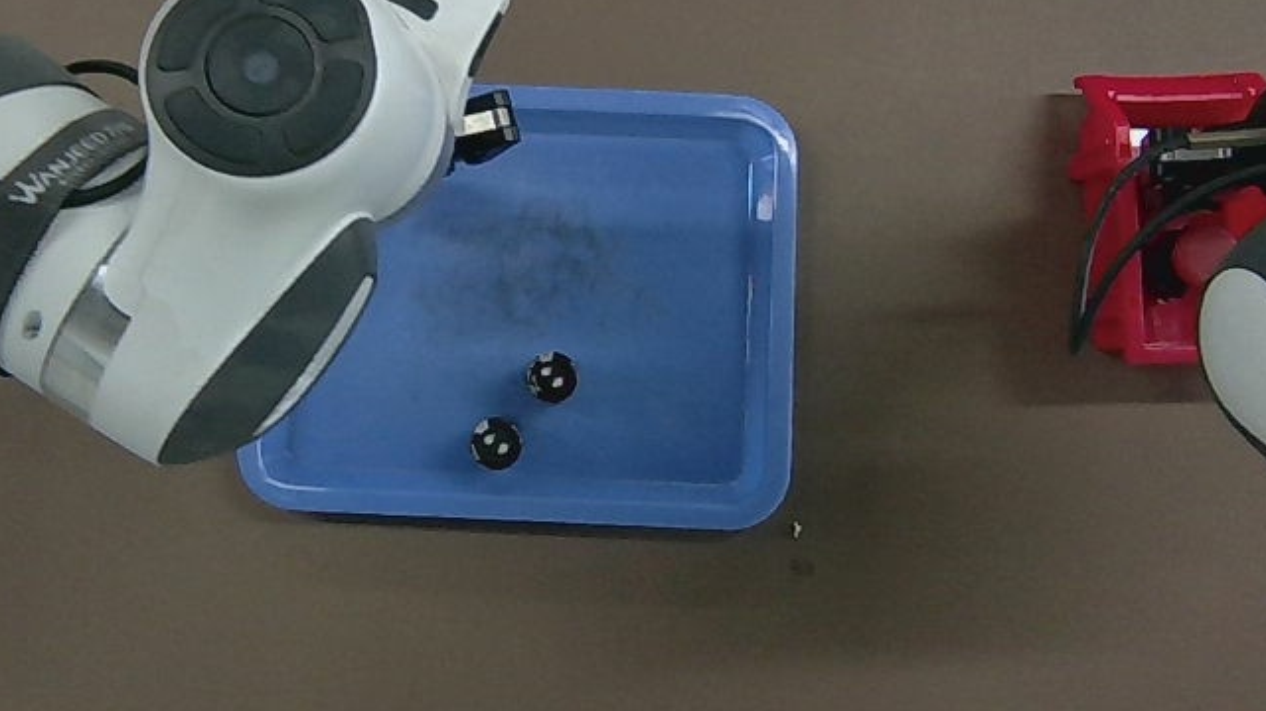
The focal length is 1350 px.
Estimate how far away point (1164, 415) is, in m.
0.843
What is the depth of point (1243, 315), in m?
0.501
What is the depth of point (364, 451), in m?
0.841
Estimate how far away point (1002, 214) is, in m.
0.854
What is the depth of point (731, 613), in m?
0.835
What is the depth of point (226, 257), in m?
0.418
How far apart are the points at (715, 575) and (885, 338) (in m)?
0.181
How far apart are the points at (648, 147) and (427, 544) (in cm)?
28.4
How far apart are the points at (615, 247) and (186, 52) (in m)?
0.482
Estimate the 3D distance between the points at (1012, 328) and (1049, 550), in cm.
13.8
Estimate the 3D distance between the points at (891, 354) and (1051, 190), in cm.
14.7
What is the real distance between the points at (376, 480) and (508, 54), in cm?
28.2
